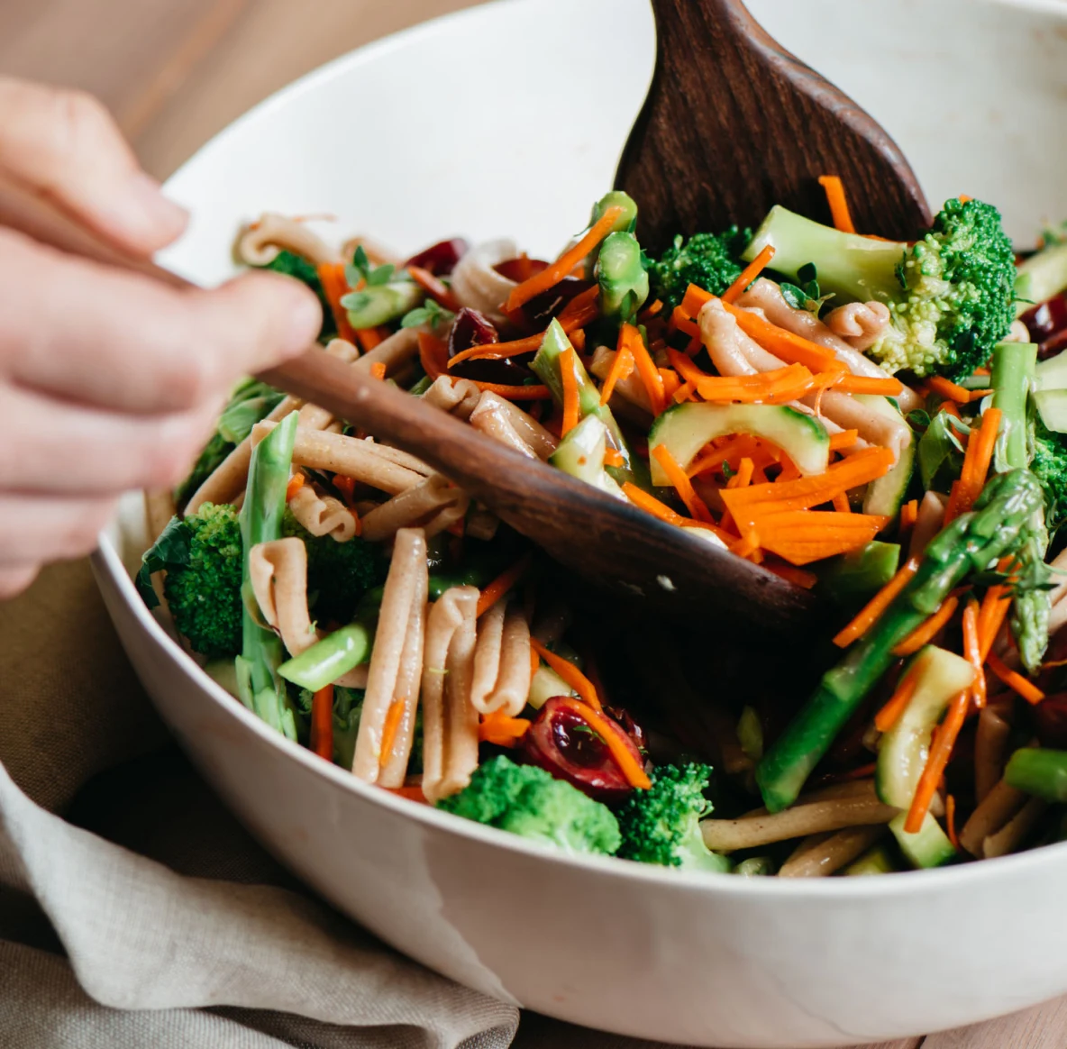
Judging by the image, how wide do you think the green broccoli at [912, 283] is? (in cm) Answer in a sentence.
Measured across, the green broccoli at [912, 283] comes to 3.8 centimetres.
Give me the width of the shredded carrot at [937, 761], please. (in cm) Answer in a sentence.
The estimated width of the shredded carrot at [937, 761] is 0.4 centimetres.
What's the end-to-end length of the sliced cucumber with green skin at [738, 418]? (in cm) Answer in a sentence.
In real life, the sliced cucumber with green skin at [738, 418] is about 3.5 centimetres long.
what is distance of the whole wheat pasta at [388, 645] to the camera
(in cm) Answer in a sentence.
Along the camera's viewing axis, the whole wheat pasta at [388, 645] is 32.1 centimetres out.
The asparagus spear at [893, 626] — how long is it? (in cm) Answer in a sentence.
The estimated length of the asparagus spear at [893, 626] is 7.7 centimetres.
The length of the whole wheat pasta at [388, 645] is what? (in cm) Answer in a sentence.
The overall length of the whole wheat pasta at [388, 645] works out to 4.8 centimetres.
